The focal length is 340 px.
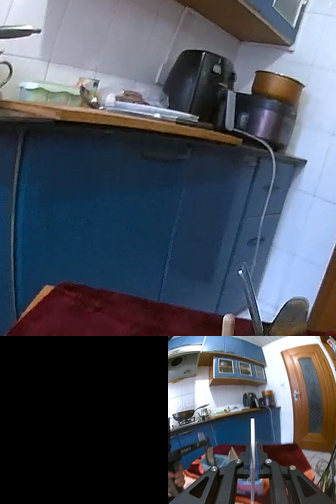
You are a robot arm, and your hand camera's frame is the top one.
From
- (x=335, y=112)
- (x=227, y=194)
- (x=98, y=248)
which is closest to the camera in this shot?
(x=98, y=248)

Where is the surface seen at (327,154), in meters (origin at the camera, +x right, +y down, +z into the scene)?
(0.693, -0.083, 1.395)

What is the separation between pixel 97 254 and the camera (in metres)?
0.742

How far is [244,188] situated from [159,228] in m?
0.409

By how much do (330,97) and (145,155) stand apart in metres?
1.023

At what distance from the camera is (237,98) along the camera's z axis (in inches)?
55.41

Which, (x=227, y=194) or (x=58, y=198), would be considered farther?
(x=227, y=194)

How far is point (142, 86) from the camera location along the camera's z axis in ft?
4.430

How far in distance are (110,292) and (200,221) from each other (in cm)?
62.9

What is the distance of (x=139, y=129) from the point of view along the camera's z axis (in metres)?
0.738

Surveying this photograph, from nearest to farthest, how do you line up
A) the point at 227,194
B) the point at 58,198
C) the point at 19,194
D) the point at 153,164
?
the point at 19,194, the point at 58,198, the point at 153,164, the point at 227,194

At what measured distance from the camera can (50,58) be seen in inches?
40.89

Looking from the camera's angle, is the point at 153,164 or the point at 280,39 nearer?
the point at 153,164

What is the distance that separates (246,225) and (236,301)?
1.287 feet

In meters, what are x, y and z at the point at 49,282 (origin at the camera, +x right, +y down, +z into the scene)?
(-0.258, 0.216, 0.652)

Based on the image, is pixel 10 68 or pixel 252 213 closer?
pixel 10 68

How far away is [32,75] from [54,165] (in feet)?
1.797

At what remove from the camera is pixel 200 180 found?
964mm

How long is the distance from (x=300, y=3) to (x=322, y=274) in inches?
51.77

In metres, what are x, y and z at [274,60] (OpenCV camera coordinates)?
(0.488, -0.557, 1.590)

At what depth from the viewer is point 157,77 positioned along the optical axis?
139.2cm

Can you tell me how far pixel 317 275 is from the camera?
4.547ft

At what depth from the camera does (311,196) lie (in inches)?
56.32
